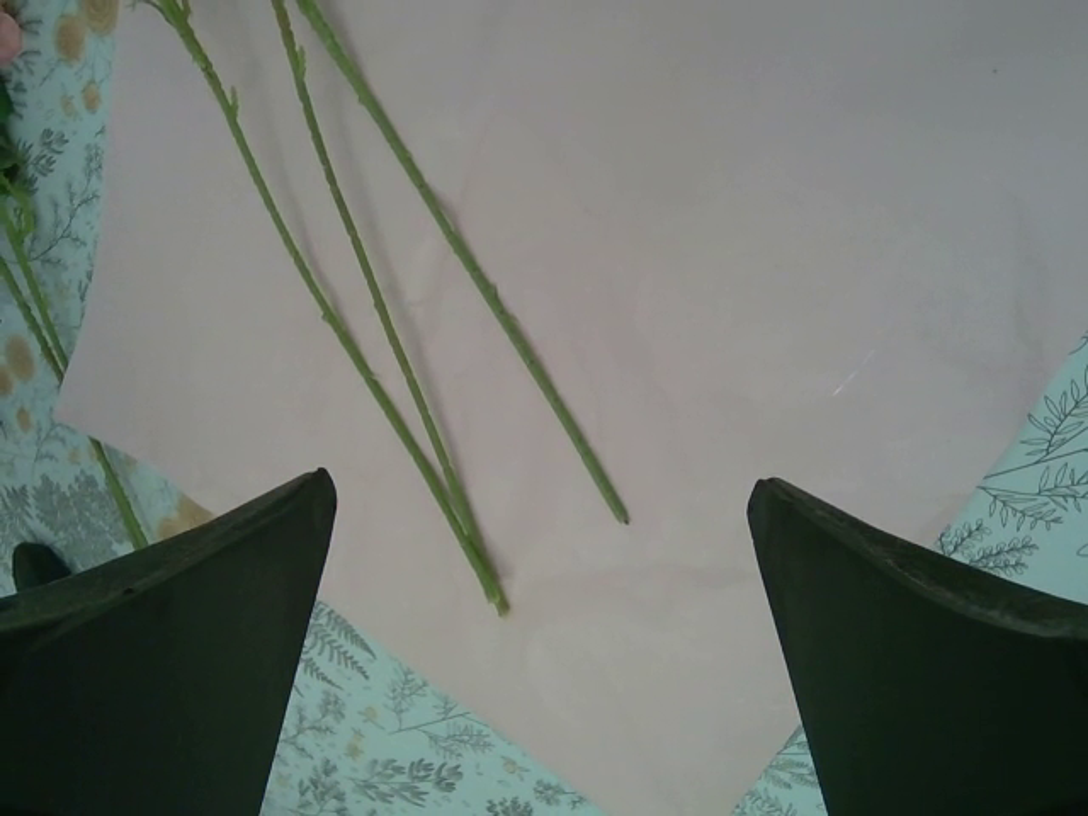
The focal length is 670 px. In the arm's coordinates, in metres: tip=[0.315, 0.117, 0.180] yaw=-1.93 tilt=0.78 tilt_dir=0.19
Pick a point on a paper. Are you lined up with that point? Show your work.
Paper: at (779, 233)
Going straight down, the gripper lands at: (721, 372)
Gap right in the image ≈ 0.020 m
Gap up in the image ≈ 0.059 m
Image right, in the arm's axes = (cos(yaw), sin(yaw)) = (cos(-1.93), sin(-1.93)) = (-0.352, -0.936)
Image up, in the arm's axes = (-sin(yaw), cos(yaw)) = (0.936, -0.352)
Move = gap right × image right + gap up × image up = 0.020 × (-0.352, -0.936) + 0.059 × (0.936, -0.352) = (0.048, -0.039) m
New position = tip + move = (0.315, 0.117) + (0.048, -0.039) = (0.363, 0.078) m
Distance to move = √(0.048² + (-0.039)²) = 0.062 m
Lined up (within 0.02 m)? 0.062 ≥ 0.02, so no
